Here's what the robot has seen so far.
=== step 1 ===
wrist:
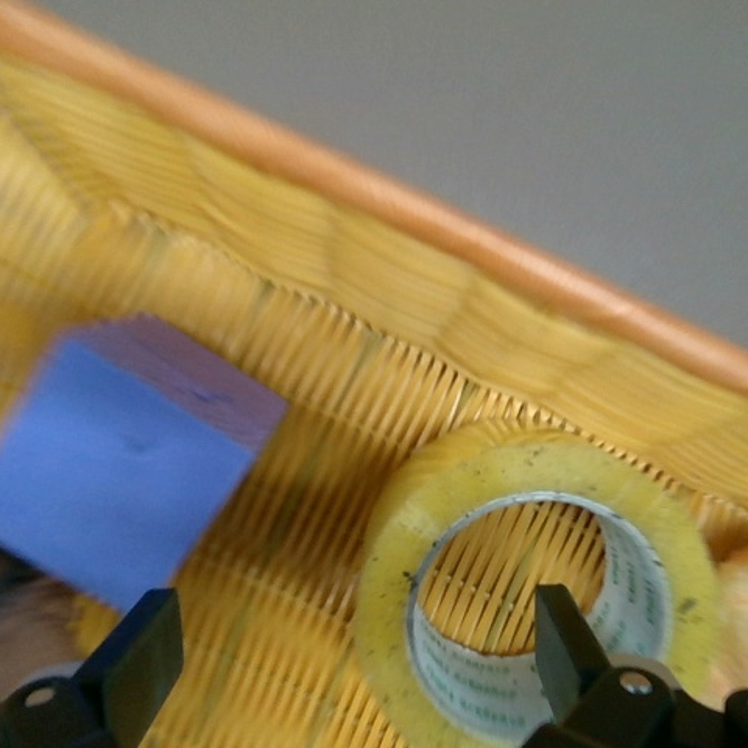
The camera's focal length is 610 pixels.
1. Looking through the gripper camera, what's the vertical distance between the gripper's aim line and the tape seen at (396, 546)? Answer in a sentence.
The up/down offset of the tape seen at (396, 546) from the tool axis, in the gripper frame, is 8 millimetres up.
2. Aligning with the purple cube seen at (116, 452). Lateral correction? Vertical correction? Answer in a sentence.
Relative to where the gripper currently aims, the purple cube seen at (116, 452) lies 66 millimetres to the left and 39 millimetres up.
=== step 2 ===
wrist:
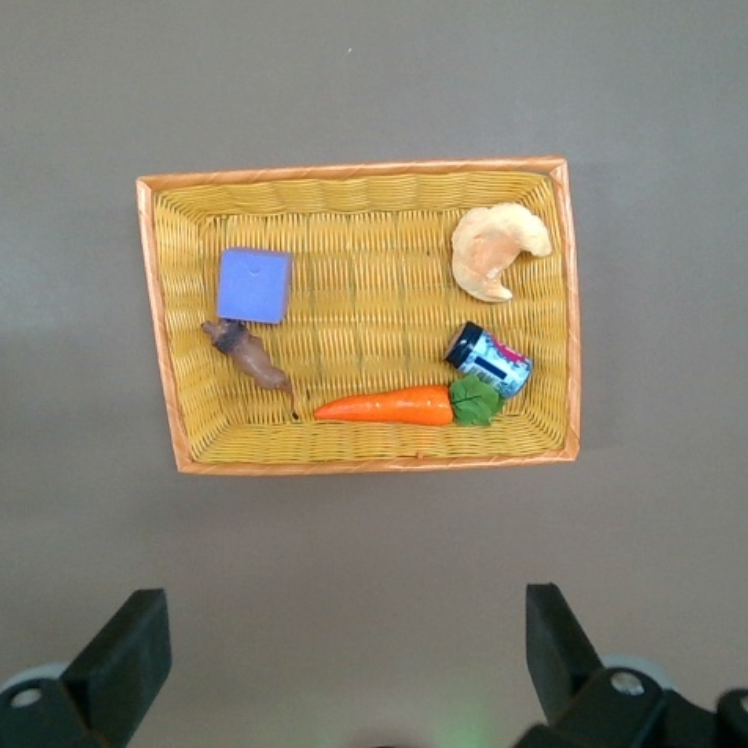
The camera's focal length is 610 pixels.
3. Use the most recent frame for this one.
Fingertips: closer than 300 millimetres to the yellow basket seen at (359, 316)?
Nope.
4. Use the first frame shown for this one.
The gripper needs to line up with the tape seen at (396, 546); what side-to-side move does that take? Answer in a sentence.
I need to move sideways to line up with the tape seen at (396, 546), and the move is 10 millimetres to the right.
